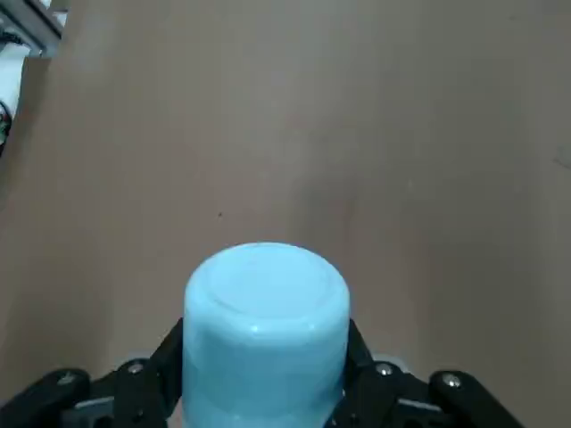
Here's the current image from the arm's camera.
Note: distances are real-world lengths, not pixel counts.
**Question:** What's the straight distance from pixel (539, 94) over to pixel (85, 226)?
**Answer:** approx 57.1 cm

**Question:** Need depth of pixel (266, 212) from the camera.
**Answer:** Roughly 40.3 cm from the viewpoint.

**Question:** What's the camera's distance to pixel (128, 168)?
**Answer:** The depth is 42.7 cm.

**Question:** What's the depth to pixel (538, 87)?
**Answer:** Approximately 41.9 cm.

